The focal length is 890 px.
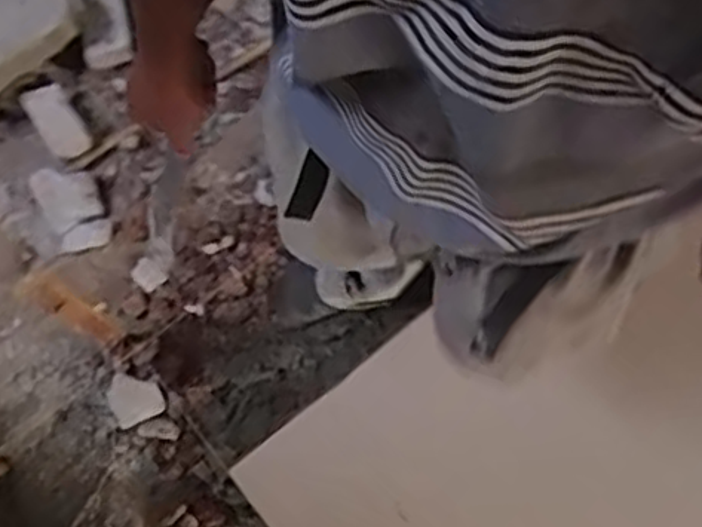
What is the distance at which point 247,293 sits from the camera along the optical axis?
138.5 centimetres

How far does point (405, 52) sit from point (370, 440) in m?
0.993

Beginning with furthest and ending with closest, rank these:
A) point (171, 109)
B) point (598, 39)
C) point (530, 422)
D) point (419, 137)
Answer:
point (530, 422), point (171, 109), point (419, 137), point (598, 39)

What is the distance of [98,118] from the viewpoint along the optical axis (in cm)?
150.9

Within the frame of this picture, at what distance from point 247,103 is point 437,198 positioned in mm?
918

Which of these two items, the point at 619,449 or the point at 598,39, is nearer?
the point at 598,39

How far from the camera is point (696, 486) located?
5.100 feet

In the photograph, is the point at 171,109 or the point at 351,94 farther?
the point at 171,109

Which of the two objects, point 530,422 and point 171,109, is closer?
point 171,109

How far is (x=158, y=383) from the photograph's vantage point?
1.367 meters

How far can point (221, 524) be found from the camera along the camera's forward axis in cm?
133.7

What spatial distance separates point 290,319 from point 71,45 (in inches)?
23.01

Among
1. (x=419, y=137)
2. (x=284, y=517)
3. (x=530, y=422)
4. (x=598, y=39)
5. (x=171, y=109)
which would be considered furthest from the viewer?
(x=530, y=422)

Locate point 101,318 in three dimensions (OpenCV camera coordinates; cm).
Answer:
(-40.1, 8.8, 140.4)

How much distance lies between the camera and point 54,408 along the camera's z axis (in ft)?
4.497

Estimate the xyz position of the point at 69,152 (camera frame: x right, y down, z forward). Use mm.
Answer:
(-470, -185, 1450)

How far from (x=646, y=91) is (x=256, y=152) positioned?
3.582ft

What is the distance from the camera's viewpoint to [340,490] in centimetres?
134.5

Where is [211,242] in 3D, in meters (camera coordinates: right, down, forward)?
(-0.225, -0.033, 1.415)

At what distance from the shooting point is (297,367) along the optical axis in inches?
52.86

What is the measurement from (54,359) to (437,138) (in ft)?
3.486

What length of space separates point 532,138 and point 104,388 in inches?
42.19

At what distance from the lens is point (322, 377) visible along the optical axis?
1.342 m
